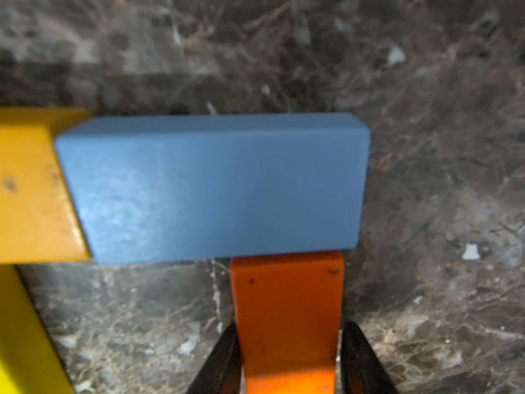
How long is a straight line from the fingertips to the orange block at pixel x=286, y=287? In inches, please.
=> 1.2
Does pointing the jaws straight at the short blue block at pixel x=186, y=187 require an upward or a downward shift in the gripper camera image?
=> up
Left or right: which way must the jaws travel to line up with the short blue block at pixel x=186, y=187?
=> left
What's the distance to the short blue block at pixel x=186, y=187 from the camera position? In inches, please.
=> 2.2
